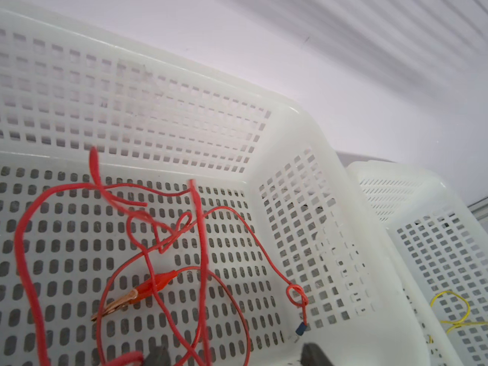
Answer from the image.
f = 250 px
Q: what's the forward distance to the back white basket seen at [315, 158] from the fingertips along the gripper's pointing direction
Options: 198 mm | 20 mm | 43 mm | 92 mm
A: 198 mm
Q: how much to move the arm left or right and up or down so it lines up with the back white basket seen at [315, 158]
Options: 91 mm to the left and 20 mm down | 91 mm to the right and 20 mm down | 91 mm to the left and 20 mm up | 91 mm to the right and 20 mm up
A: 91 mm to the right and 20 mm up
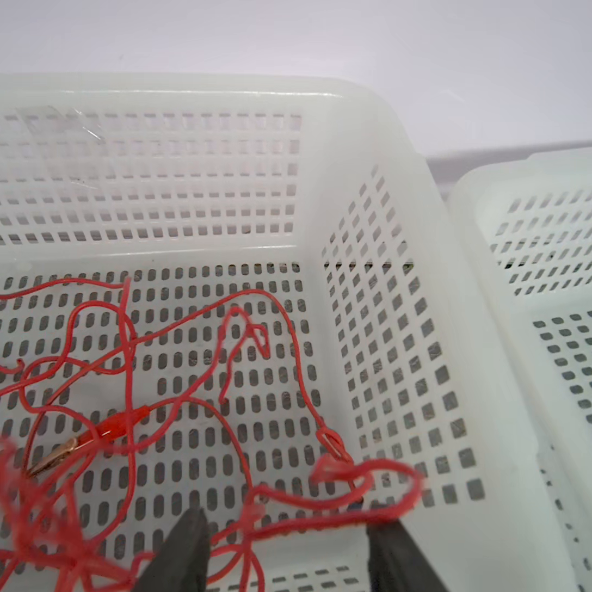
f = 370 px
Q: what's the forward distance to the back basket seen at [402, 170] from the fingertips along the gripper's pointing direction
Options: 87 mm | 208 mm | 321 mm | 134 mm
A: 134 mm
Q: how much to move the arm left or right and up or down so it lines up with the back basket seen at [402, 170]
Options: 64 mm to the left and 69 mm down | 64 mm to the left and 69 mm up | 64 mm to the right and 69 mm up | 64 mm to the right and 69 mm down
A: 64 mm to the right and 69 mm up
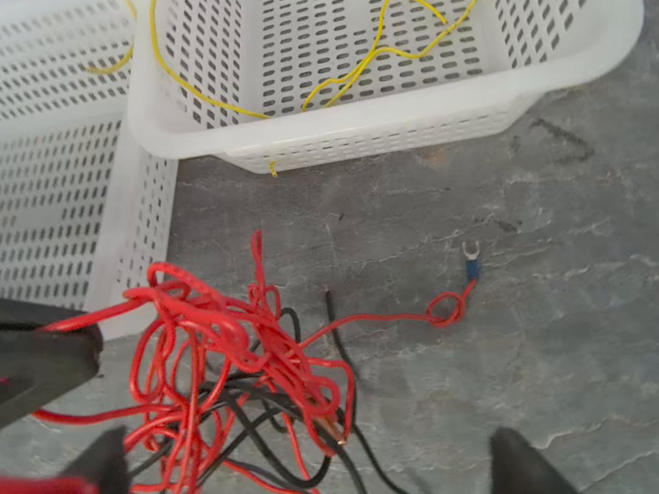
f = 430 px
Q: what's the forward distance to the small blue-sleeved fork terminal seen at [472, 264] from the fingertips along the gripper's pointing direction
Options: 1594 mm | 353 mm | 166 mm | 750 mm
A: 166 mm
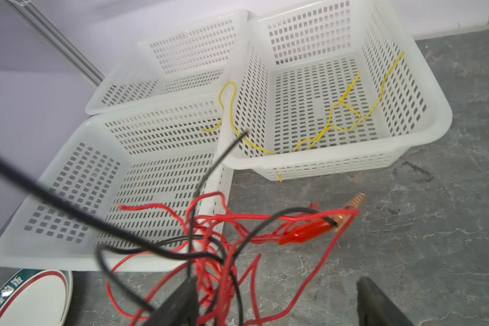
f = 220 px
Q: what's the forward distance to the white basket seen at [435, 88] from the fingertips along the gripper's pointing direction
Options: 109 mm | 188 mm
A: 188 mm
